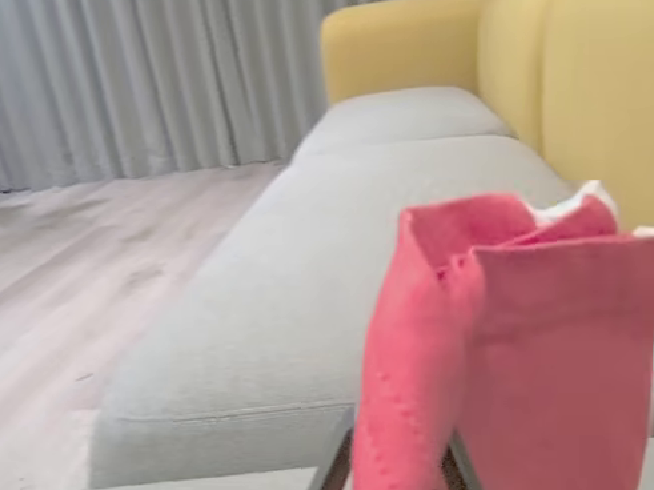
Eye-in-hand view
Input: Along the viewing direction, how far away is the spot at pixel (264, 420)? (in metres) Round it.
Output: Around 0.51 m.
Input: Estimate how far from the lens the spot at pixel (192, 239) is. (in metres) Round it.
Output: Around 2.36 m.
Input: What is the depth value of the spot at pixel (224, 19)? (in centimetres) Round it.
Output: Around 350 cm.
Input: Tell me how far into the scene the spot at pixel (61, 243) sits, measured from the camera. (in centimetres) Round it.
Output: Around 259 cm.
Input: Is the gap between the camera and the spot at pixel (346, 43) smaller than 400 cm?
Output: Yes.
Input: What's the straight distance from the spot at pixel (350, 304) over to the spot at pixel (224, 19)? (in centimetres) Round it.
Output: Around 314 cm.
